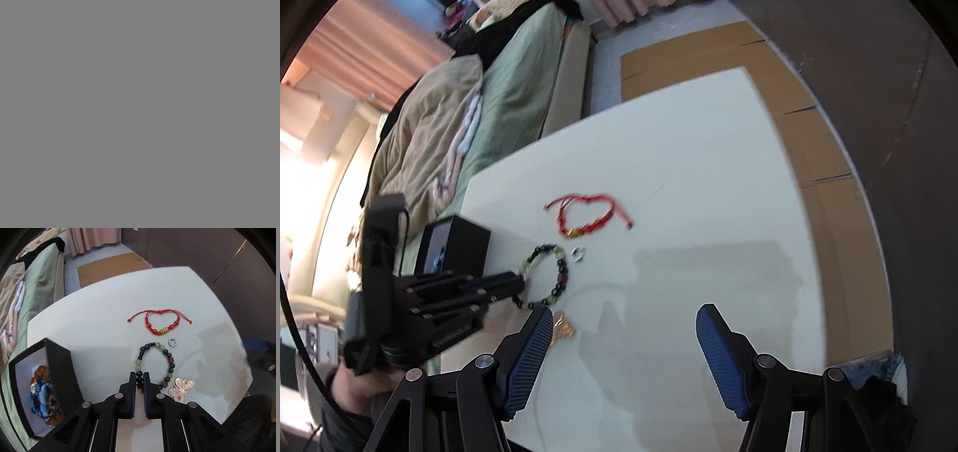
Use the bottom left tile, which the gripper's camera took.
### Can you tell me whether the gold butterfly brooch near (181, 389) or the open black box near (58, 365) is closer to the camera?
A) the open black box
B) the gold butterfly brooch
A) the open black box

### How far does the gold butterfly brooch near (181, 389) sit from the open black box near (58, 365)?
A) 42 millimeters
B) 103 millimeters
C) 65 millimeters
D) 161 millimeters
D) 161 millimeters

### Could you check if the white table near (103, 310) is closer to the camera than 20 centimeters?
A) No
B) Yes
B) Yes

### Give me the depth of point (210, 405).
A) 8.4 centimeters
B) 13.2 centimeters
B) 13.2 centimeters

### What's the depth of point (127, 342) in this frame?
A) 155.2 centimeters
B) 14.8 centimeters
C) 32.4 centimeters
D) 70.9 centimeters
B) 14.8 centimeters

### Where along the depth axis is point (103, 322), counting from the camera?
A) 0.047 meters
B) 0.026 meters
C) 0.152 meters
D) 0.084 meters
C) 0.152 meters

